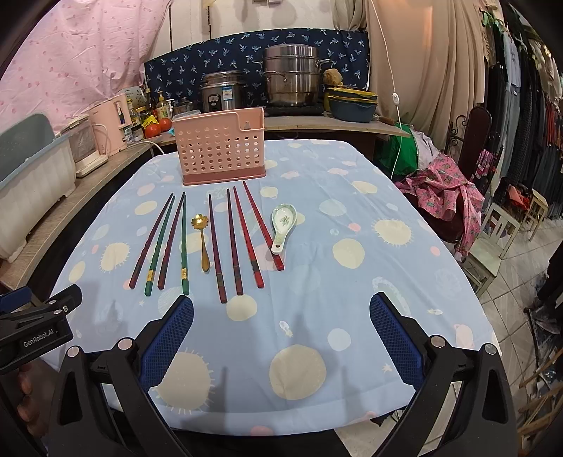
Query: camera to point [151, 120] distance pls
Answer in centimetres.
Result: 92.3 centimeters
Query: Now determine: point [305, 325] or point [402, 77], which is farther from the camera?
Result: point [402, 77]
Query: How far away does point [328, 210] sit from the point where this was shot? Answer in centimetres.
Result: 35.2 centimeters
